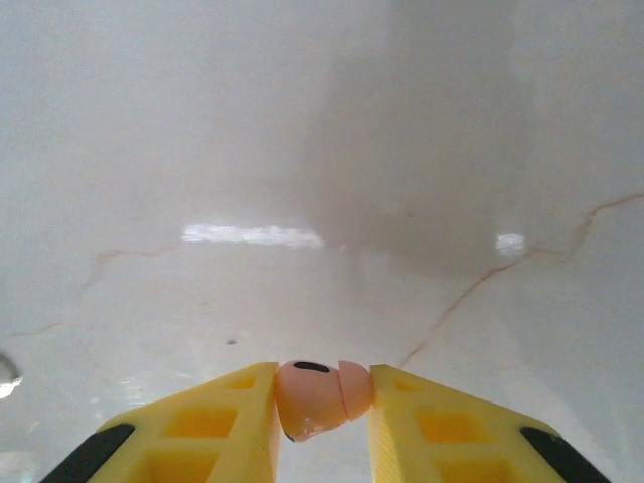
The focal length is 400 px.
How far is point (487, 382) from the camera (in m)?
0.12
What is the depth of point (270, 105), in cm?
9.0
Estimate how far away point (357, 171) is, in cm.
9.4
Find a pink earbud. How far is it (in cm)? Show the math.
Location: (314, 399)
Edges: (324, 365), (324, 431)
Size in the image = 431 - 365 = 66 px
Physical size ≈ 1.4 cm
Depth = focal length * physical size / size in the image = 400 * 1.4 / 66 = 8.5 cm
